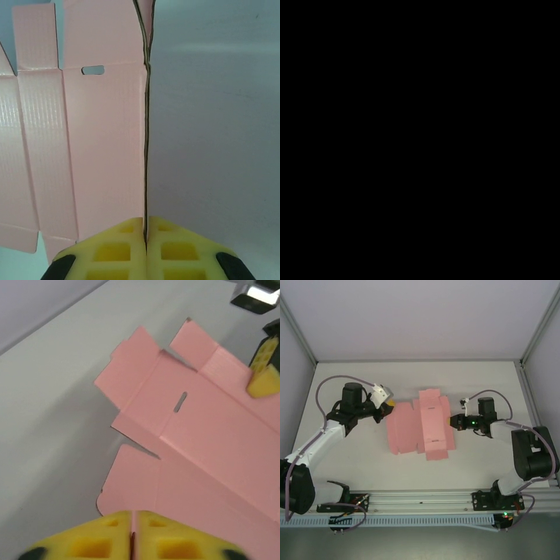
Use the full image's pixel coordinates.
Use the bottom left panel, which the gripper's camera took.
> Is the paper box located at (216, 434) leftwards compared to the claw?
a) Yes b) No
b) No
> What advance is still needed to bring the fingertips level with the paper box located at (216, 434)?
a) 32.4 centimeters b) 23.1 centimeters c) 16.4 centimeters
c) 16.4 centimeters
